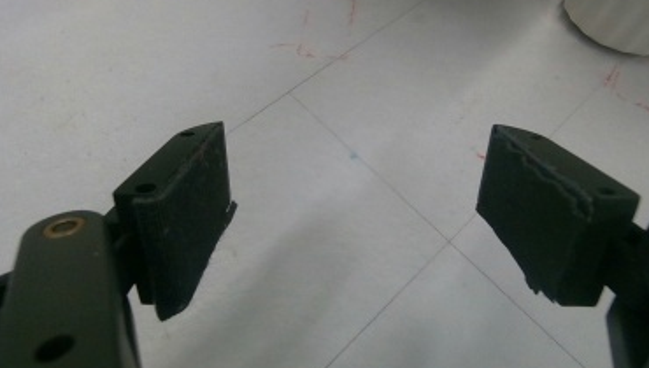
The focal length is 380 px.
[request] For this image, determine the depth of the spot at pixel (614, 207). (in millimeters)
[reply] Looks like 68 millimeters.
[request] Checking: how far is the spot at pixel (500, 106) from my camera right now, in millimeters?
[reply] Approximately 171 millimeters.
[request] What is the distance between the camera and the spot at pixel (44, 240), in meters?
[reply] About 0.070 meters from the camera.
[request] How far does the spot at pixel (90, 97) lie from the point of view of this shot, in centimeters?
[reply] It's roughly 16.7 centimeters from the lens.
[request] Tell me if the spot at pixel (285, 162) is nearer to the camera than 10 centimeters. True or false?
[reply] False.
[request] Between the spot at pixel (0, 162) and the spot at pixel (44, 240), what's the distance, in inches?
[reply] That's roughly 4.5 inches.
